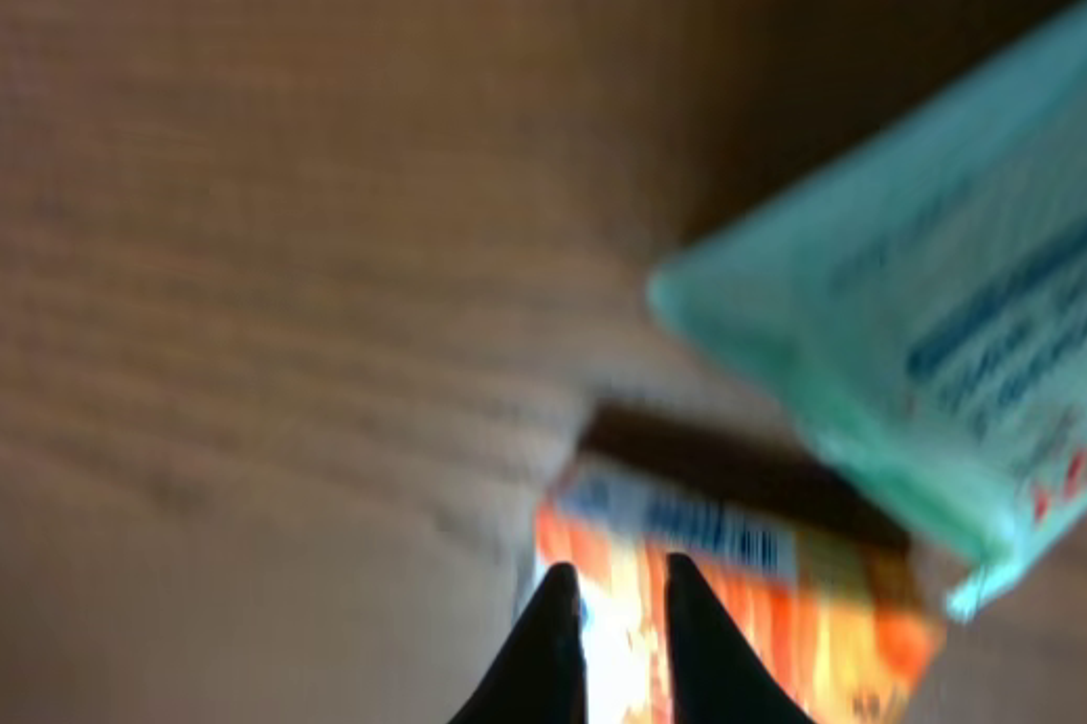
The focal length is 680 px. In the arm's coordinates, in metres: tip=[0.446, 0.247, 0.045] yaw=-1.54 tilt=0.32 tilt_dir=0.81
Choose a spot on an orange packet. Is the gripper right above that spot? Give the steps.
Orange packet: at (782, 561)
Where the gripper would land: (645, 522)
Offset right in the picture ≈ 0.025 m
Offset up in the picture ≈ -0.004 m
Picture right, in the arm's axes = (cos(yaw), sin(yaw)) = (cos(-1.54), sin(-1.54)) = (0.031, -1.000)
Picture up, in the arm's axes = (-sin(yaw), cos(yaw)) = (1.000, 0.031)
Move = offset right * picture right + offset up * picture up = 0.025 * (0.031, -1.000) + (-0.004) * (1.000, 0.031) = (-0.003, -0.025) m
Goal = tip + move = (0.446, 0.247) + (-0.003, -0.025) = (0.443, 0.222) m
Length of the move = sqrt((-0.003)^2 + (-0.025)^2) = 0.025 m
Lined up (within 0.02 m)? 0.025 >= 0.02, so no
